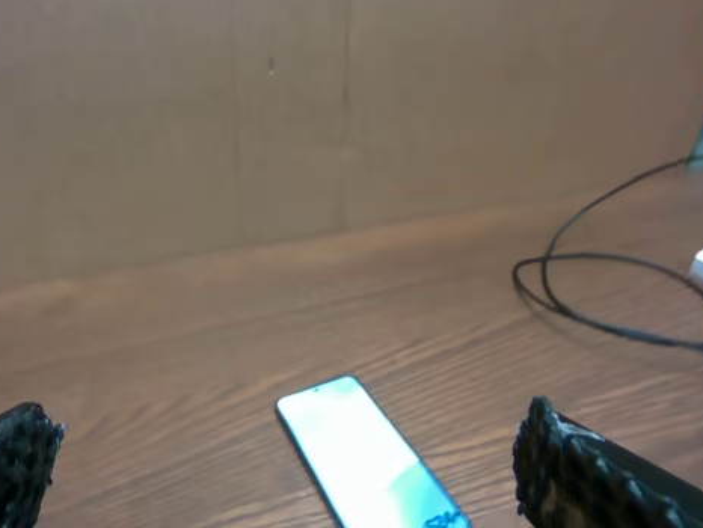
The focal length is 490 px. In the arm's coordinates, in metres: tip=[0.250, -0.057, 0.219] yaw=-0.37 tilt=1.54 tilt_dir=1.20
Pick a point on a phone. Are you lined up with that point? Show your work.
Phone: pixel (383, 491)
Spot straight below the gripper: below the image
Gap right in the image ≈ 0.058 m
Gap up in the image ≈ 0.148 m
Image right, in the arm's axes = (cos(yaw), sin(yaw)) = (cos(-0.37), sin(-0.37)) = (0.932, -0.362)
Image up, in the arm's axes = (-sin(yaw), cos(yaw)) = (0.362, 0.932)
Move = gap right × image right + gap up × image up = 0.058 × (0.932, -0.362) + 0.148 × (0.362, 0.932) = (0.108, 0.117) m
New position = tip + move = (0.250, -0.057) + (0.108, 0.117) = (0.358, 0.060) m
Length of the move = √(0.108² + 0.117²) = 0.159 m
Lined up (within 0.02 m)? 0.159 ≥ 0.02, so no
